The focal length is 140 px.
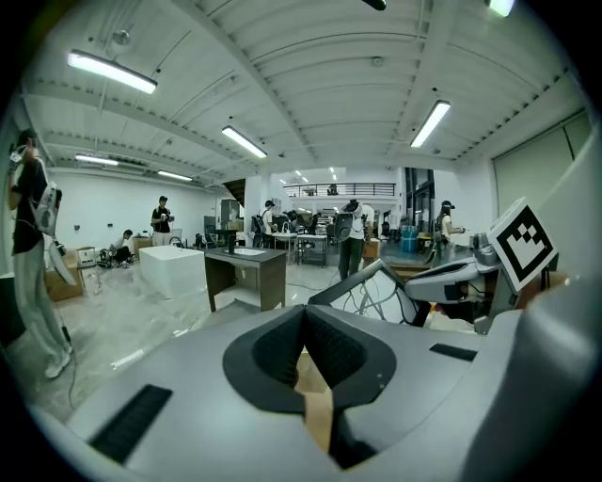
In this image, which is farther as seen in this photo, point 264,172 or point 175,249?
point 264,172

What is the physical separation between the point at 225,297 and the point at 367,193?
5.612 metres

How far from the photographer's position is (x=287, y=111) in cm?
189.0

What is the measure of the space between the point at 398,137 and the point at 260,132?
2807 millimetres

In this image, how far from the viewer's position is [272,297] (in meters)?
1.359

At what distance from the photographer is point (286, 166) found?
3.922 m

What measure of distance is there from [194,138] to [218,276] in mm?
2875

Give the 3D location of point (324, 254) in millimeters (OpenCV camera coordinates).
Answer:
(570, 456, 3777)

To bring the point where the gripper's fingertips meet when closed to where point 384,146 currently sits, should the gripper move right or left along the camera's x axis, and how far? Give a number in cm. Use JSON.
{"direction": "right", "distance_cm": 187.1}

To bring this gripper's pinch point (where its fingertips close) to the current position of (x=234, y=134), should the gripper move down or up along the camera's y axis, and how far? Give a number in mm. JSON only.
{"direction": "up", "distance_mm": 1853}

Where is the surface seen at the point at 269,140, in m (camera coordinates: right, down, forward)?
(-0.749, -2.184, 2.807)

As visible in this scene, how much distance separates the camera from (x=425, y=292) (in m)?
0.144

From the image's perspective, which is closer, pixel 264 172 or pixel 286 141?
pixel 286 141

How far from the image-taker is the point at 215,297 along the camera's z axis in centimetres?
180.3

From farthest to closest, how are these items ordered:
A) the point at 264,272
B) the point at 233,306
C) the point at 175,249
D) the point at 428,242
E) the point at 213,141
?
the point at 428,242
the point at 213,141
the point at 175,249
the point at 233,306
the point at 264,272

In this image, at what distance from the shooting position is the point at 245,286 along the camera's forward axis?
182.1cm

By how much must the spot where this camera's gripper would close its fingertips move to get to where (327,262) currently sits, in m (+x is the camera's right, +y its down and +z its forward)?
(0.686, 0.628, 3.779)

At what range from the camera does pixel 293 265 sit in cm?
368.0

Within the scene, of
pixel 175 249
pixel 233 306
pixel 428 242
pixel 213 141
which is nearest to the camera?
pixel 233 306

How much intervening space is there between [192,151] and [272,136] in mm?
2184

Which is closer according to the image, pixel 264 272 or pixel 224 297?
pixel 264 272

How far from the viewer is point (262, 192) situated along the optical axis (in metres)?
4.225

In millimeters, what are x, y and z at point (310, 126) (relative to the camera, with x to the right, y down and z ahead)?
(153, -2111, 2305)

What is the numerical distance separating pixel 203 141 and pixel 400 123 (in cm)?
392.0

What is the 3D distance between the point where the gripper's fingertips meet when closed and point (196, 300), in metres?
2.310

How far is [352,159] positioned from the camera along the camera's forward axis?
11.049 ft

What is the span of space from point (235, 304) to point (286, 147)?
3.433 meters
